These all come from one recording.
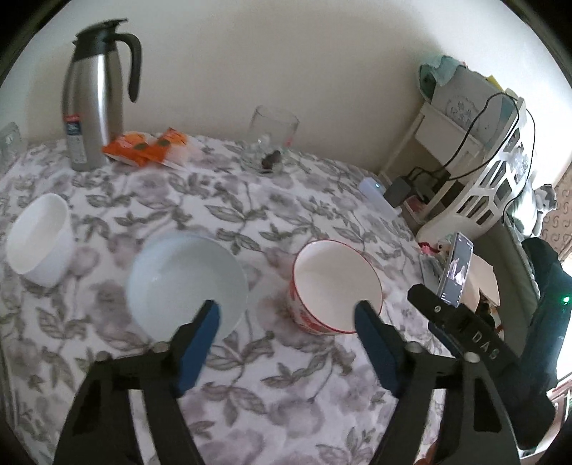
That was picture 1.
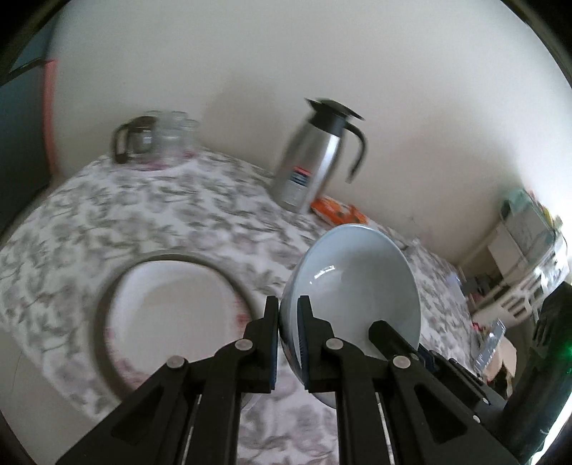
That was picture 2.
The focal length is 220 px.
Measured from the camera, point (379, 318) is 15.5 cm away.
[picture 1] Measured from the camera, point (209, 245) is 21.5 cm away.
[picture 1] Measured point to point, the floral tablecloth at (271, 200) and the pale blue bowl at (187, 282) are 20.2 cm apart.
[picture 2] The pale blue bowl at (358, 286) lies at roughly 16.1 cm from the camera.
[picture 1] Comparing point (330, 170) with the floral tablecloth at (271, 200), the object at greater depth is point (330, 170).
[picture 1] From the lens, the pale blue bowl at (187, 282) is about 21.3 cm away.
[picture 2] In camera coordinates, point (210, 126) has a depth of 58.3 cm.
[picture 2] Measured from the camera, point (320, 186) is 49.7 cm away.
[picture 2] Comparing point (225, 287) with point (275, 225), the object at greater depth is point (275, 225).
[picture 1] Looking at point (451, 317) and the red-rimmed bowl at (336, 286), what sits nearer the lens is point (451, 317).
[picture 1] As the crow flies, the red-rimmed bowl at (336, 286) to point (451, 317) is 18.8 cm.
